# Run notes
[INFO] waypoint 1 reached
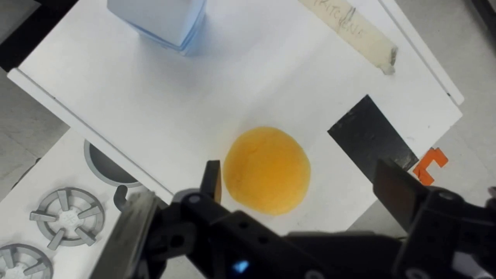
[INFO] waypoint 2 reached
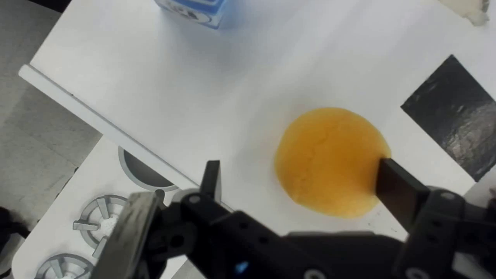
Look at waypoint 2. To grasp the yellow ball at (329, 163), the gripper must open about 2.3 inches.
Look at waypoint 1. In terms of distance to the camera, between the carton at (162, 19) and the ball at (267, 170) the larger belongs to the ball.
